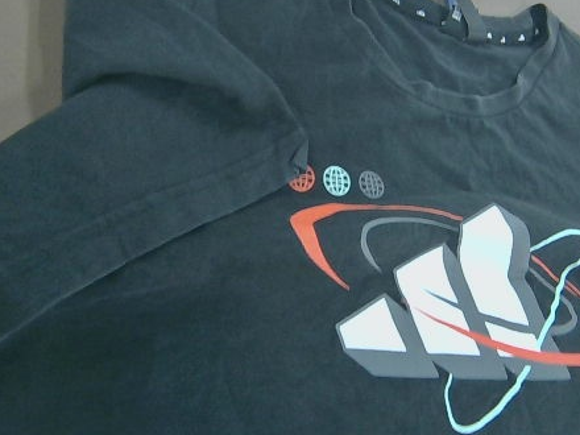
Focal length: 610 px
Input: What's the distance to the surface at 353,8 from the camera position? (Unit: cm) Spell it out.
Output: Forty centimetres.
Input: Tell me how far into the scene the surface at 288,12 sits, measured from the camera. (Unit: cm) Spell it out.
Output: Thirty-seven centimetres.
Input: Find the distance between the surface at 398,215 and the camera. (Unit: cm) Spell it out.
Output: Thirty-six centimetres.
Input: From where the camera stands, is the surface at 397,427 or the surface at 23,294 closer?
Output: The surface at 23,294.
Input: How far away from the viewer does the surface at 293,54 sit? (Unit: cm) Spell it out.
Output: Thirty-six centimetres.
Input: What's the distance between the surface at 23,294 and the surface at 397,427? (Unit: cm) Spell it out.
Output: Twenty centimetres.
